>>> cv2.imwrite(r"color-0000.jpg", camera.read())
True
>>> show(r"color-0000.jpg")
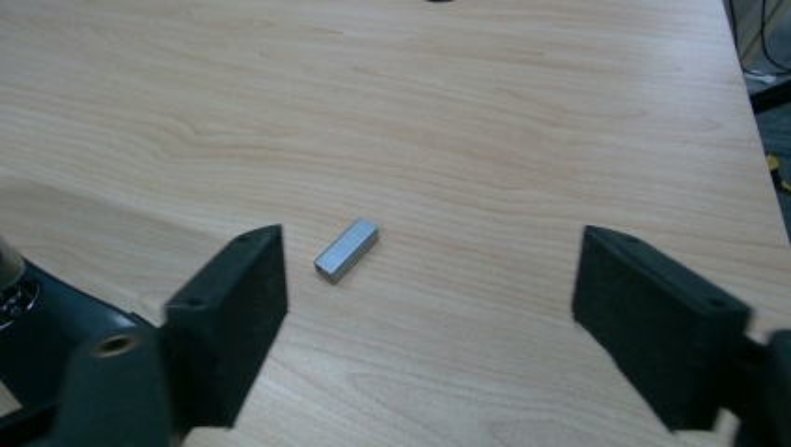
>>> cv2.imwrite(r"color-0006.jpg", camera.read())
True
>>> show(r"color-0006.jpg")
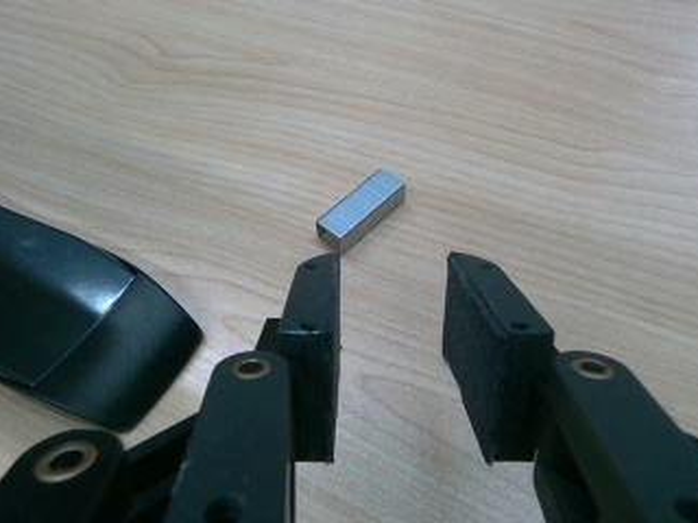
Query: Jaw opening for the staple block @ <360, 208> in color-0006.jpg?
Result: 0.015 meters
